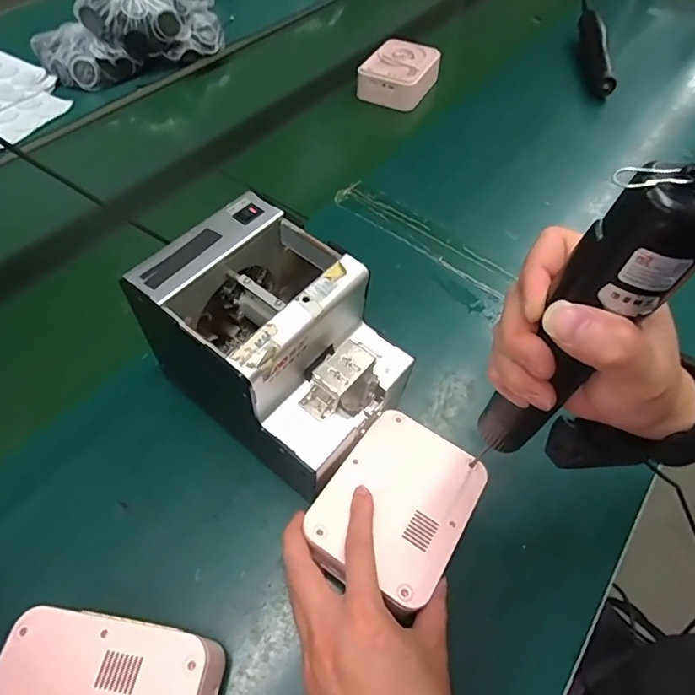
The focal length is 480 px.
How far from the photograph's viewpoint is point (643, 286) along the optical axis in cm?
18.9

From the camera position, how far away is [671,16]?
924 mm

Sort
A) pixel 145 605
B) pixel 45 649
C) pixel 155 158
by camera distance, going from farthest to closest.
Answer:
pixel 155 158 → pixel 145 605 → pixel 45 649

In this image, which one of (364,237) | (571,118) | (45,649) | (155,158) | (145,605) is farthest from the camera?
(155,158)

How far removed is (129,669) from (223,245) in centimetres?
27.4

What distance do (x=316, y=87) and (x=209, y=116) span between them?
10.17 inches

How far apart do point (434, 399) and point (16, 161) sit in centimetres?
63.8

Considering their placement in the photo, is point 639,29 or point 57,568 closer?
point 57,568

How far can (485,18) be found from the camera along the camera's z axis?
54.14 inches

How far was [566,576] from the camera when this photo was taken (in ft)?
1.251

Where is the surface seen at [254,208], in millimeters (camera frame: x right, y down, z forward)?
(-71, -106, 369)

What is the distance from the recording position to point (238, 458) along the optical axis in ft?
1.371

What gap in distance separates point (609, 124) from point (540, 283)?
668 mm

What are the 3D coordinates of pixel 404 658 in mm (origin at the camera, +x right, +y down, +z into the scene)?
(31, 170, 265)

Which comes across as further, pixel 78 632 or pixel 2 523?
pixel 2 523

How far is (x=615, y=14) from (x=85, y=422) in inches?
47.11

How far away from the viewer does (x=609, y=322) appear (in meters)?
0.198

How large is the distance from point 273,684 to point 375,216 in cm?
47.8

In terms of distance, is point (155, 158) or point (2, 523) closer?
point (2, 523)

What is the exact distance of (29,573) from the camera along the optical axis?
35.4 cm

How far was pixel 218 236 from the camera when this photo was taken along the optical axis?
35.4 cm

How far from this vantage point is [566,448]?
31.7 centimetres

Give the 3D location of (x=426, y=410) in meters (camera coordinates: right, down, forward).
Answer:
(0.073, 0.059, 0.450)
